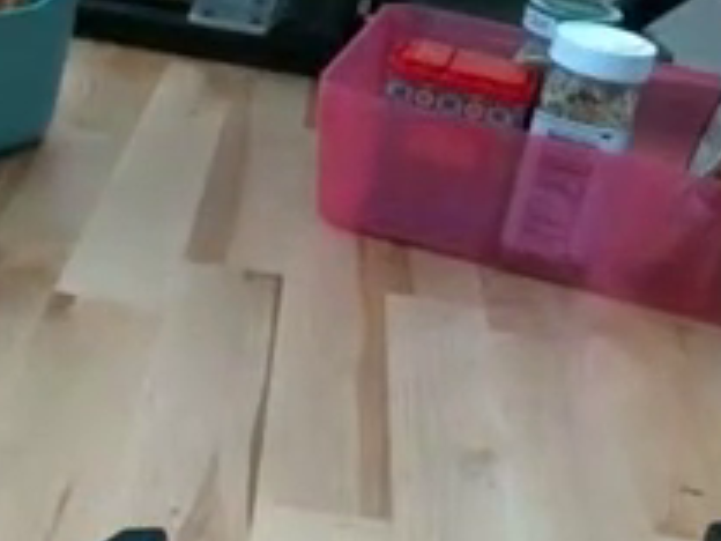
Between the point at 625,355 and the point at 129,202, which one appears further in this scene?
the point at 129,202

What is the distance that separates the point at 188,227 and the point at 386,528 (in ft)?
0.687

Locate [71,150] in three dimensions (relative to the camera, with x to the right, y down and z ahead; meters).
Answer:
(-0.143, -0.058, 0.558)

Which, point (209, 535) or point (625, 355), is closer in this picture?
point (209, 535)

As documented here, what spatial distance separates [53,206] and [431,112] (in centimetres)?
17.1

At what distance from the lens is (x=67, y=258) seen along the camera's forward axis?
459 mm

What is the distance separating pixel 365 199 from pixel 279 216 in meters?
0.043

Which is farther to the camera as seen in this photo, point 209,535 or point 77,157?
point 77,157

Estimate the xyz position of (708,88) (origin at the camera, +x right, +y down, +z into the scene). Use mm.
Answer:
(198, -102, 654)

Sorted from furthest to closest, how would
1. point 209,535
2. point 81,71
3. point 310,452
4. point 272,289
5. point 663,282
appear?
point 81,71
point 663,282
point 272,289
point 310,452
point 209,535

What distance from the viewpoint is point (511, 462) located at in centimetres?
38.7

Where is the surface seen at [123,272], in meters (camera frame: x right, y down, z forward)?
(-0.097, 0.001, 0.458)

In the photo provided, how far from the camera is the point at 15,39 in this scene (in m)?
0.498

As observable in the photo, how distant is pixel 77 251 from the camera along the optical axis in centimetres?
46.7

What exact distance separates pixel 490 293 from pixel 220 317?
12.9 centimetres

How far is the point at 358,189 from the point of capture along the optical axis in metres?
0.522

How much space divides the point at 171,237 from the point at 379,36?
177mm

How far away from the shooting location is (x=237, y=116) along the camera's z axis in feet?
2.124

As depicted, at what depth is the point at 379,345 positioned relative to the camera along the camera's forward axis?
1.454ft

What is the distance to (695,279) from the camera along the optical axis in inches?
20.02

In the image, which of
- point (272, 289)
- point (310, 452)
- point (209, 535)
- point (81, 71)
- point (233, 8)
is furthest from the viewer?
point (233, 8)

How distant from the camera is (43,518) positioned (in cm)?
31.8

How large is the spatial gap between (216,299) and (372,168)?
0.348ft
